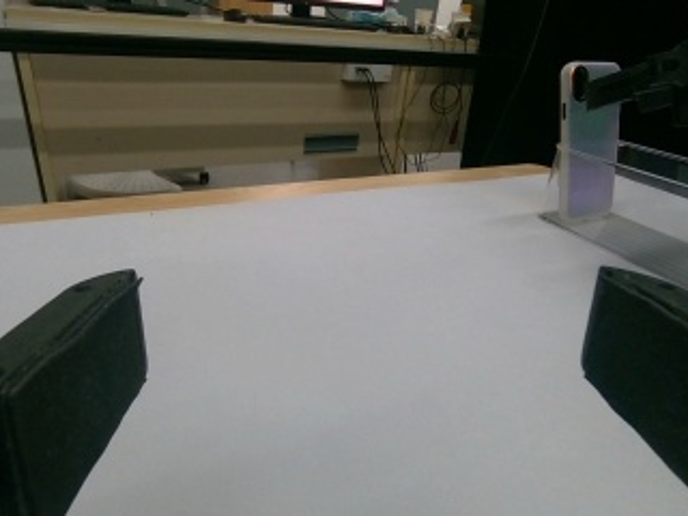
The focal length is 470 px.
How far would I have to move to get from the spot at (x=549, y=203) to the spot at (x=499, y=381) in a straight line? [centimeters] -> 28
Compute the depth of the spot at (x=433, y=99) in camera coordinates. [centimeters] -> 175
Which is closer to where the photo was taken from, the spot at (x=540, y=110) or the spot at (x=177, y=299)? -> spot at (x=177, y=299)
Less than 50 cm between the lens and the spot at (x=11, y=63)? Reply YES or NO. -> NO
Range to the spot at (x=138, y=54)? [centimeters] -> 96
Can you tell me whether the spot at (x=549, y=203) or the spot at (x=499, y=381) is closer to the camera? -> spot at (x=499, y=381)
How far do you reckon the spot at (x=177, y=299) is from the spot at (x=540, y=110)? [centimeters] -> 147
